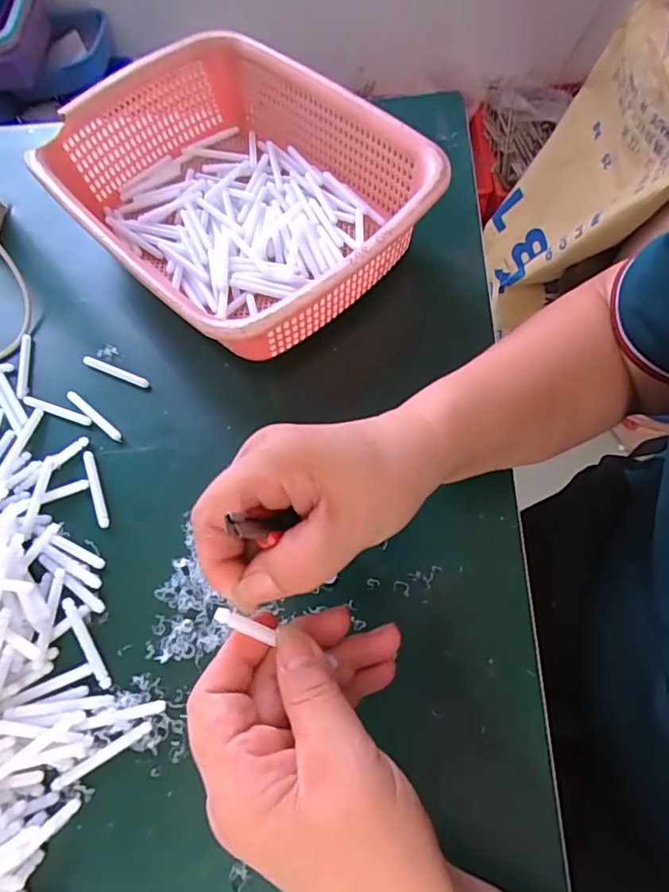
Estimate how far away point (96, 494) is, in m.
0.358
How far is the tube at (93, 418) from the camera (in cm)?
38.6
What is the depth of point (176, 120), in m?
0.372
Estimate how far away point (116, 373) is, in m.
0.400
